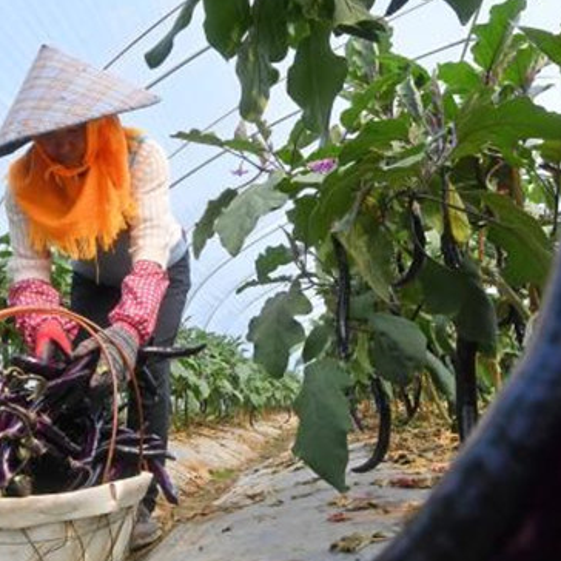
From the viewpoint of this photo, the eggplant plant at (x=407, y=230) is 1.96 m away.
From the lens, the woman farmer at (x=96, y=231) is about 2.38 m away.
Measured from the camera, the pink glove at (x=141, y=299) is 2.28 m away.
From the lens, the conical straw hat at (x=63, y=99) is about 2.33 m away.
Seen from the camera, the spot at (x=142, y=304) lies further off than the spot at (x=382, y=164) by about 0.57 m.
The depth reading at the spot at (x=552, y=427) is 0.60 m.
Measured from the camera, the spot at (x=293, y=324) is 2.18 m away.
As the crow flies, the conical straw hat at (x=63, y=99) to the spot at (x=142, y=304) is 0.54 m.
